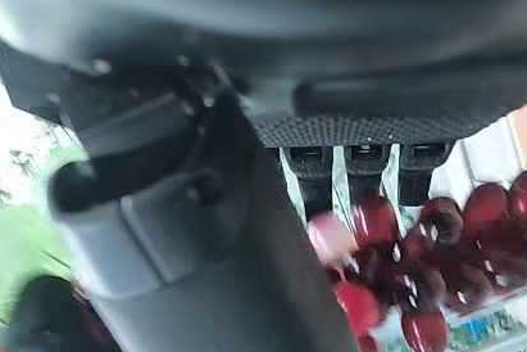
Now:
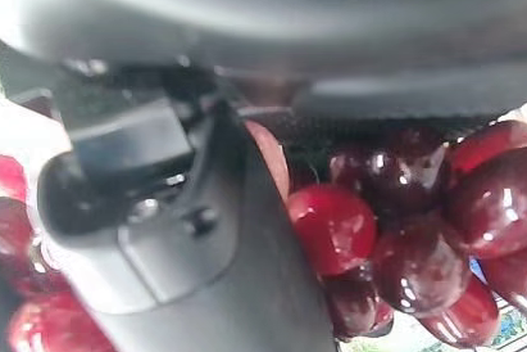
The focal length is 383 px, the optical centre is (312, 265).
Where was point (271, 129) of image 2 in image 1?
on the gripper
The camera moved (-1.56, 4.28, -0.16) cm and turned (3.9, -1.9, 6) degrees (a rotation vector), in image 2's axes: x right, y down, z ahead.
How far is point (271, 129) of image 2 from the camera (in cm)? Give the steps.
Same point in image 1: it moves with the camera, so can't triangulate
Depth ≈ 7.7 cm
